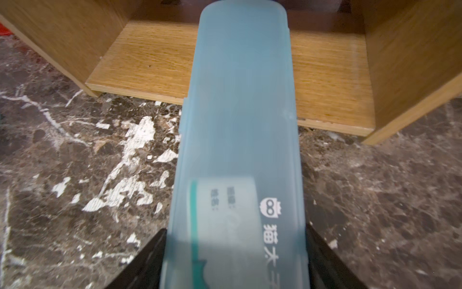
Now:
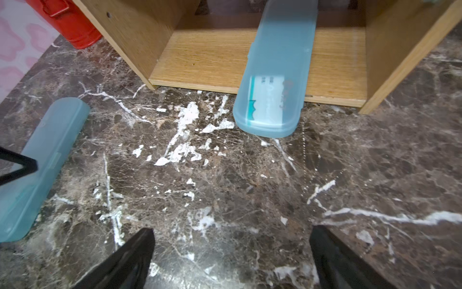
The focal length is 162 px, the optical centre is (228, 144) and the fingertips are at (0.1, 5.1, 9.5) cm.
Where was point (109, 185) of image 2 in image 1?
[7, 243]
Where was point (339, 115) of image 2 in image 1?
[338, 144]
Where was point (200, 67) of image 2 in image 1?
[158, 71]
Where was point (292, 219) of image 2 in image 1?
out of view
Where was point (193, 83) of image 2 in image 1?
[146, 92]
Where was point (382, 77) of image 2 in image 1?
[396, 108]
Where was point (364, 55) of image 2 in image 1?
[367, 70]
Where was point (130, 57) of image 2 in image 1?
[48, 51]
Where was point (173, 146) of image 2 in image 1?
[114, 181]
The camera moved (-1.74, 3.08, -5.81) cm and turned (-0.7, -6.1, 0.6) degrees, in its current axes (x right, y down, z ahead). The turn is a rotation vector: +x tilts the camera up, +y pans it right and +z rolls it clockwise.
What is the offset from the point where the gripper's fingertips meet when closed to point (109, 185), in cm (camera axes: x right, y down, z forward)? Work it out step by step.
Same point in image 1: (7, 243)
Lens distortion: small
With the camera's turn undone = (7, 243) rotated by (0.7, 6.1, -0.6) degrees = (52, 230)
Parallax in x = 52 - 109 = -57 px
Pixels from centre = 52 - 228 = -176 px
Depth = (focal length * move right - pixels from centre * move ahead) / parallax = (162 * (-1.74) - (-176) * (-5.81)) / (-57) = (-281.88 - 1022.56) / (-57) = -1304.44 / (-57) = 22.9 cm
Right of the camera: about -16.9 cm
Down from the camera: about 5.4 cm
Offset = (right, down, depth) - fingertips = (-16.9, 5.4, 22.9) - (0.1, 5.1, 9.5) = (-17.0, 0.3, 13.4) cm
If I closed now, would that point be between the fingertips? no
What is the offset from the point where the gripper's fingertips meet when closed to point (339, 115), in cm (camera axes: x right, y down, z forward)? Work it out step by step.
Same point in image 1: (338, 144)
Lens distortion: small
With the camera's turn undone = (338, 144) rotated by (0.7, 6.1, -0.6) degrees = (365, 141)
Parallax in x = 365 - 339 = 26 px
Pixels from centre = 365 - 228 = 137 px
Depth = (focal length * move right - pixels from centre * move ahead) / parallax = (162 * (-1.74) - 137 * (-5.81)) / 26 = (-281.88 - (-795.97)) / 26 = 514.09 / 26 = 19.8 cm
Right of the camera = (x - centre x) * depth / focal length = (339 - 228) * 19.8 / 162 = 13.6 cm
Down from the camera = (y - centre y) * depth / focal length = (115 - 144) * 19.8 / 162 = -3.5 cm
Offset = (right, down, depth) - fingertips = (13.6, -3.5, 19.8) - (0.1, 5.1, 9.5) = (13.5, -8.6, 10.3) cm
If I closed now, would that point be between the fingertips? no
